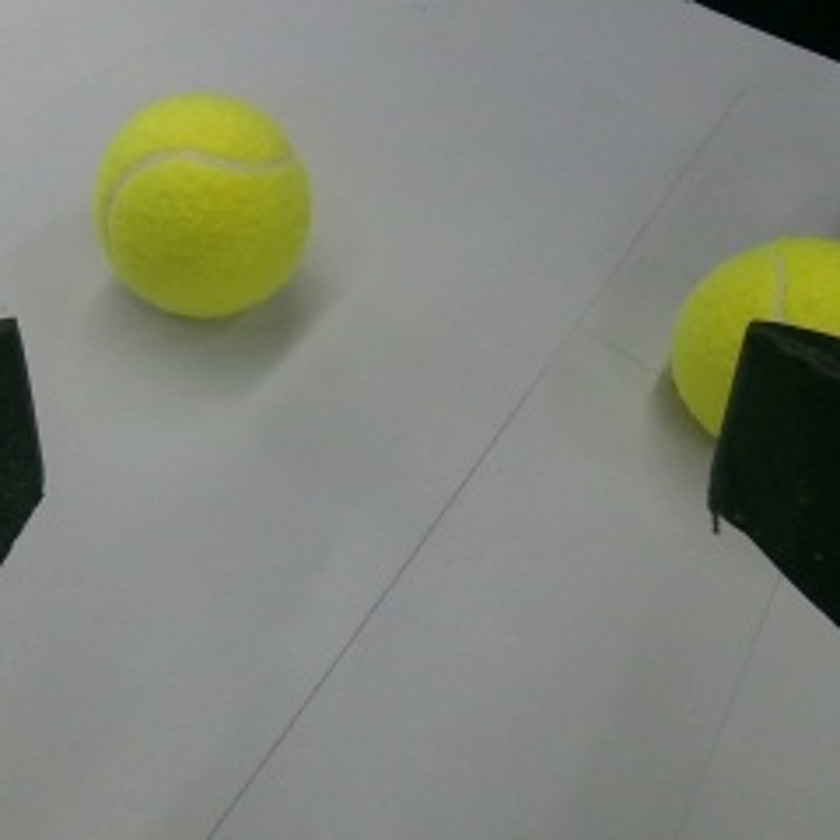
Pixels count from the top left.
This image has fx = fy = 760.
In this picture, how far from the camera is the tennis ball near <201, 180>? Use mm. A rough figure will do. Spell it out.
Two hundred five millimetres
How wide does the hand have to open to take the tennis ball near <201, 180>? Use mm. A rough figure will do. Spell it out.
Sixty-two millimetres
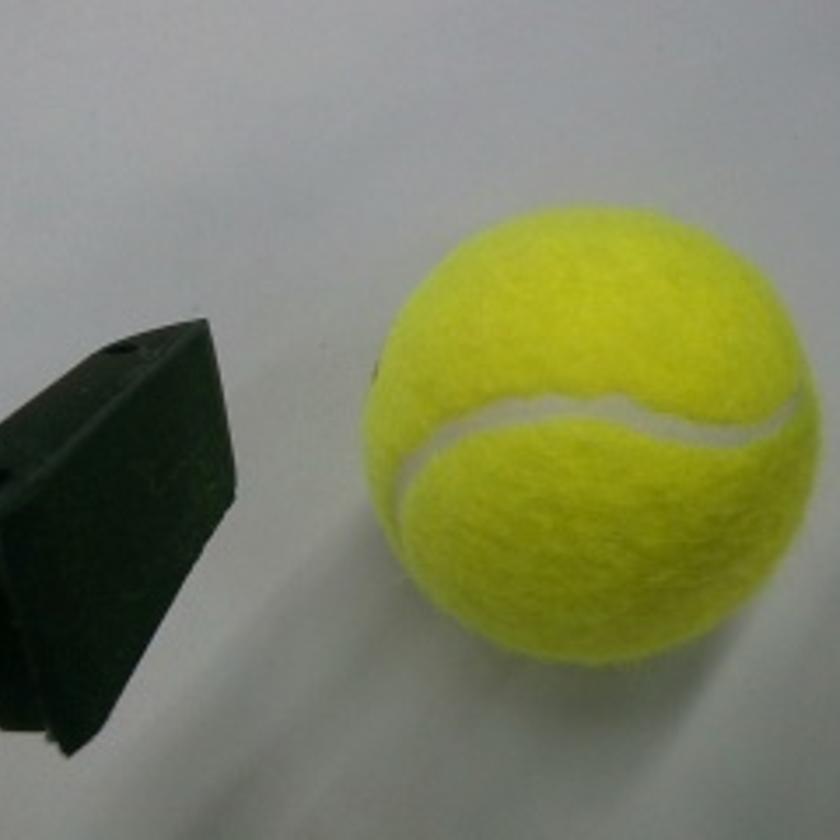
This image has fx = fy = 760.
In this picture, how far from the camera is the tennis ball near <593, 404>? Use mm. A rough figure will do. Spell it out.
Eighty-three millimetres
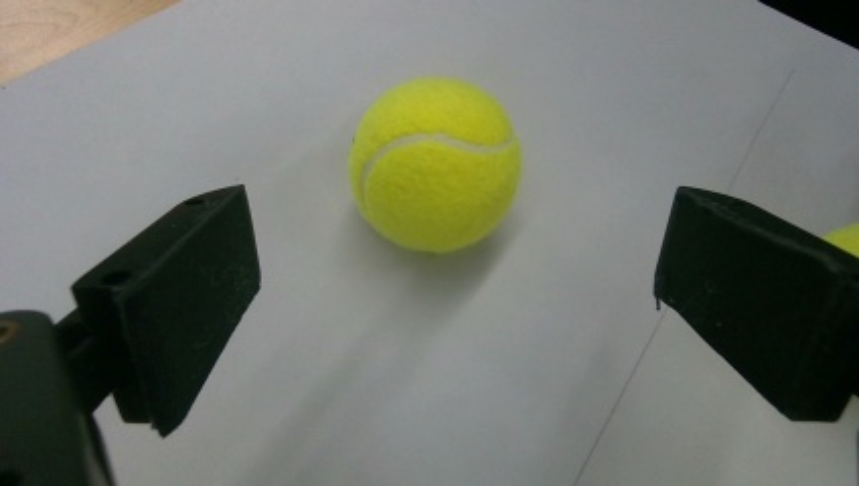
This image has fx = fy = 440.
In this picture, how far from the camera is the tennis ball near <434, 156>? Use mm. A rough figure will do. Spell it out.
One hundred forty-one millimetres
